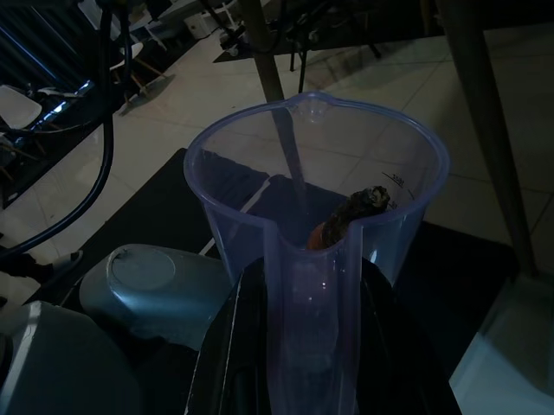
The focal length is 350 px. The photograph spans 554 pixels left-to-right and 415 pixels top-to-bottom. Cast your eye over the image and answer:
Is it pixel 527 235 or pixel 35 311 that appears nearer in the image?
pixel 35 311

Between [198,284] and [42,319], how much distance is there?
0.388ft

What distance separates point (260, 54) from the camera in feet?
2.670

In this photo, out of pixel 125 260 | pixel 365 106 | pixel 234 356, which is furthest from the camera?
pixel 125 260

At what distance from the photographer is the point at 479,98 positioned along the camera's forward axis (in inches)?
21.96

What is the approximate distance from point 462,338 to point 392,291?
76.9cm

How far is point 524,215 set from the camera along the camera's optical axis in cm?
67.4

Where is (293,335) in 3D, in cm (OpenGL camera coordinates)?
(0.5, -3.5, -8.9)

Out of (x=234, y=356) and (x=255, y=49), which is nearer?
(x=234, y=356)

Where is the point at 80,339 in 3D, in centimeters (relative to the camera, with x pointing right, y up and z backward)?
(-13.0, -9.3, -23.3)

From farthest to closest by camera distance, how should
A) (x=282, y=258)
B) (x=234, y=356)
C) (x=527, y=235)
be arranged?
(x=527, y=235) > (x=282, y=258) > (x=234, y=356)

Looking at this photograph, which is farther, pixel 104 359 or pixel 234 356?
pixel 104 359

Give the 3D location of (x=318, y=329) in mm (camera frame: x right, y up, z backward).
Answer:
(11, -33, -89)

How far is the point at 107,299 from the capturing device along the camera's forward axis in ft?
0.917

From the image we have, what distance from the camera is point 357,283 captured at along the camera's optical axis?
3.24 inches

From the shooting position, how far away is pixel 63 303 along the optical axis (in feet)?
0.932

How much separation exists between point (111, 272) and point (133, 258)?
0.073ft

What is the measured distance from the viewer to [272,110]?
17.1 centimetres

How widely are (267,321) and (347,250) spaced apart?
0.026 metres

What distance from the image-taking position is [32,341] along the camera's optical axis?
0.202 meters

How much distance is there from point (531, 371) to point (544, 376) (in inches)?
0.67

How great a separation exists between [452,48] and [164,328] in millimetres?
552

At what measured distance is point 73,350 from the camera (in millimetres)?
223
